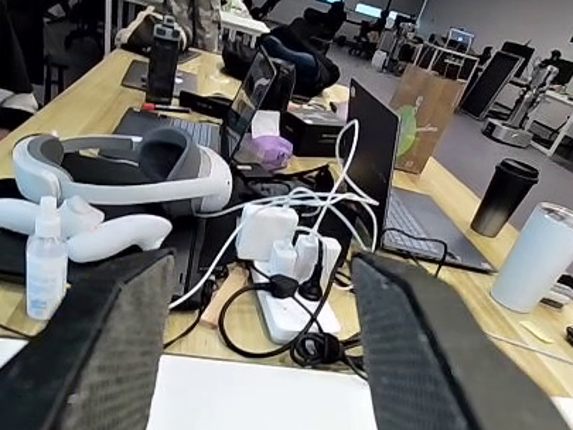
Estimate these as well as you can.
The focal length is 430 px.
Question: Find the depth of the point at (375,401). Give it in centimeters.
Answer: Close to 8.3 cm.

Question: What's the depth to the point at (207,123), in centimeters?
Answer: 117.0 cm from the camera.

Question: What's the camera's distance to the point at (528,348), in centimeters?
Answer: Maybe 63.5 cm.

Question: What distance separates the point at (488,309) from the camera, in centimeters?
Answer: It's roughly 70.7 cm from the lens.

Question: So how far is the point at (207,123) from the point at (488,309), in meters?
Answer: roughly 0.819 m

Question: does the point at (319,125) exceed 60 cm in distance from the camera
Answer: yes

